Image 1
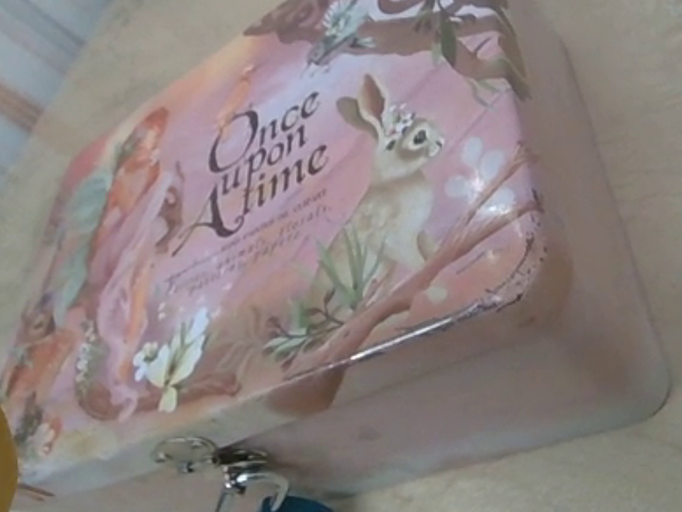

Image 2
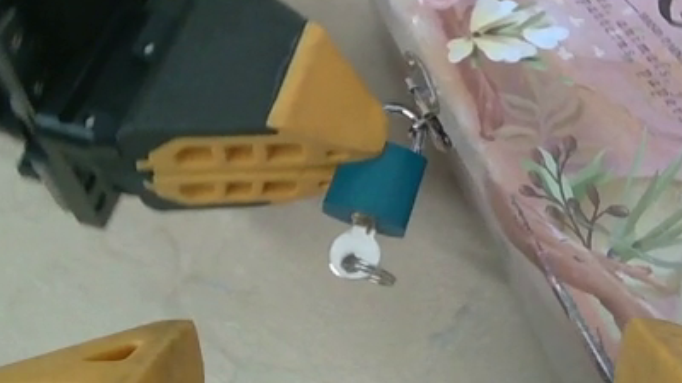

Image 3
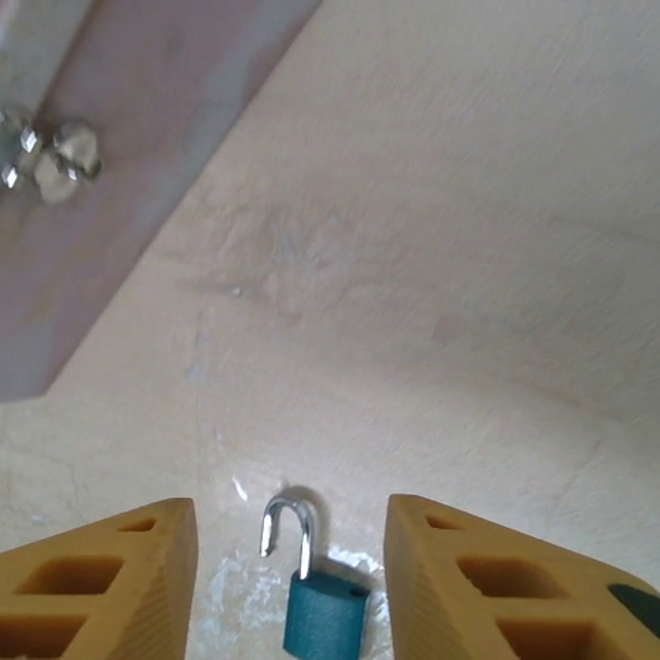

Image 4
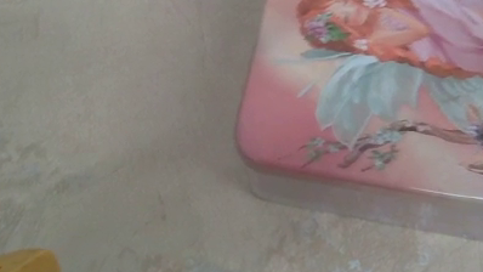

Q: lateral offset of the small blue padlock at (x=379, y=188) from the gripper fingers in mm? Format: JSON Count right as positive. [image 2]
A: {"right_mm": -10}
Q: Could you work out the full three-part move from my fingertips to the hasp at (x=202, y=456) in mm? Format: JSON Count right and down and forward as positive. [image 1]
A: {"right_mm": -47, "down_mm": 84, "forward_mm": 76}
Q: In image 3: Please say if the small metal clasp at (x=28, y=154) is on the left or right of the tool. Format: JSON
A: {"answer": "left"}
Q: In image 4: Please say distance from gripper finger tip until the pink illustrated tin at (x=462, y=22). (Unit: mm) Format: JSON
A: {"answer_mm": 161}
